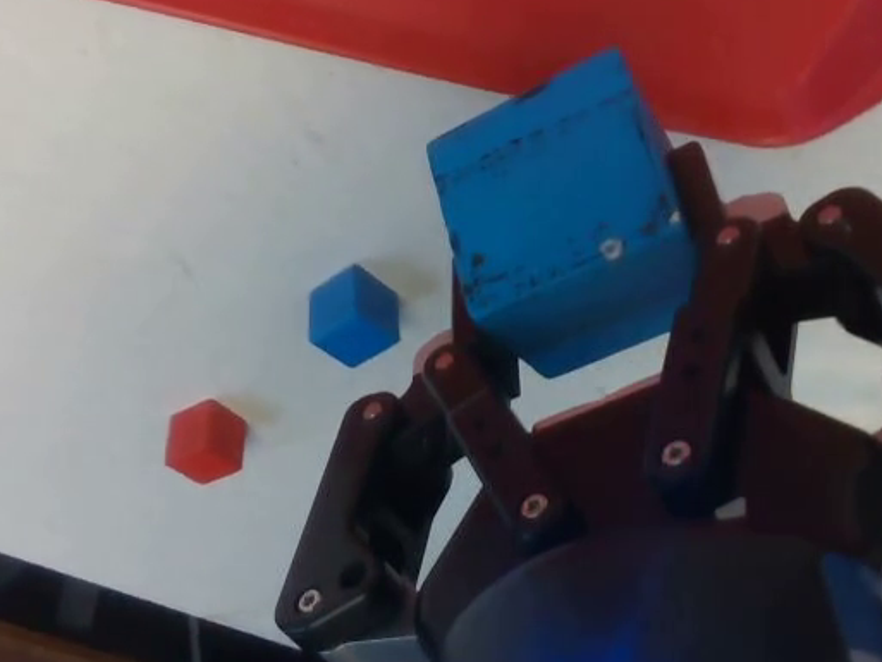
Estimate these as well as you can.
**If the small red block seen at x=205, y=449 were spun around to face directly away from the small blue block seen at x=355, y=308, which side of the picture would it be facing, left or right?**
left

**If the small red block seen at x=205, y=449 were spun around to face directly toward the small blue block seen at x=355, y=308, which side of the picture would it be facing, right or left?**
right

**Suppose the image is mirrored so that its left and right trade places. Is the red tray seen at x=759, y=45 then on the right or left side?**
left

